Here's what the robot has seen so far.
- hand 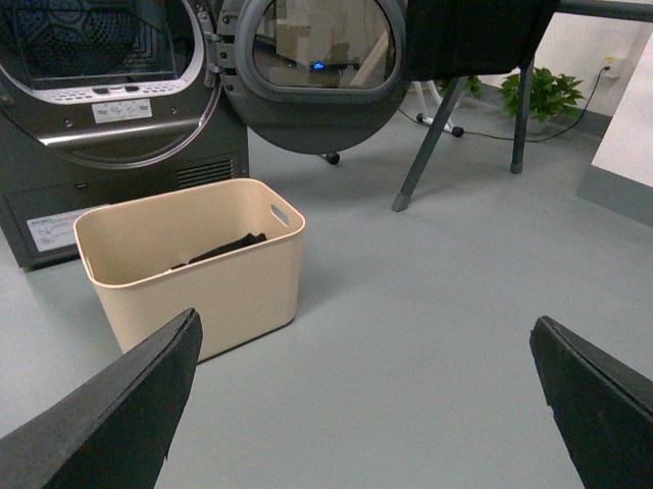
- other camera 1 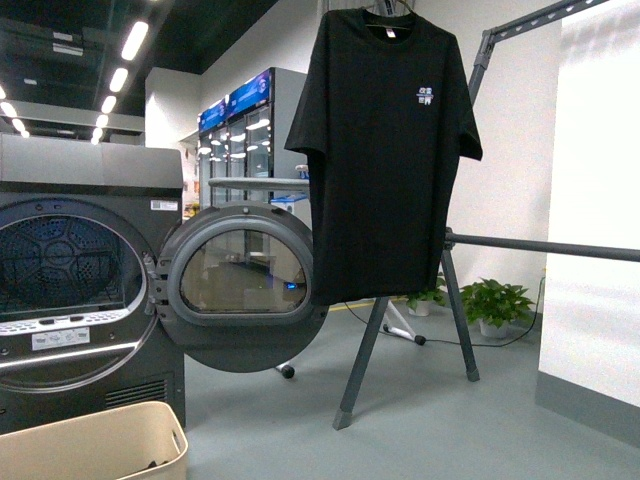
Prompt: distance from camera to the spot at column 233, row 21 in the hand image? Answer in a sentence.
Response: The camera is separated from the spot at column 233, row 21 in the hand image by 35.7 in.

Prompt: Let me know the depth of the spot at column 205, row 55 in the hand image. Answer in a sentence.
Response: Measured from the camera, the spot at column 205, row 55 in the hand image is 36.6 in away.

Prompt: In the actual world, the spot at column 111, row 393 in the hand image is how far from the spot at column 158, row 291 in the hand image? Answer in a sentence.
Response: A straight line from the spot at column 111, row 393 in the hand image to the spot at column 158, row 291 in the hand image would be 23.0 in long.

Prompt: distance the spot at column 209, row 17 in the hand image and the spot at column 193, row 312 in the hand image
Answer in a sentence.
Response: The direct distance between the spot at column 209, row 17 in the hand image and the spot at column 193, row 312 in the hand image works out to 39.5 in.

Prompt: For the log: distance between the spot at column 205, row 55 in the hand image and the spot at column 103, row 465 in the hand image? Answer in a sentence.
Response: As the crow flies, the spot at column 205, row 55 in the hand image to the spot at column 103, row 465 in the hand image is 40.2 in.

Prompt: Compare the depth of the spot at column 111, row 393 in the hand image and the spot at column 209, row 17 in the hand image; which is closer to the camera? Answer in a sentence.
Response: Of the spot at column 111, row 393 in the hand image and the spot at column 209, row 17 in the hand image, the lower depth value goes to the spot at column 111, row 393 in the hand image.

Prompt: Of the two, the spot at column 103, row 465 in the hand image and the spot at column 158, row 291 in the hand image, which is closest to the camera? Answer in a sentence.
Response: Of the spot at column 103, row 465 in the hand image and the spot at column 158, row 291 in the hand image, the lower depth value goes to the spot at column 103, row 465 in the hand image.

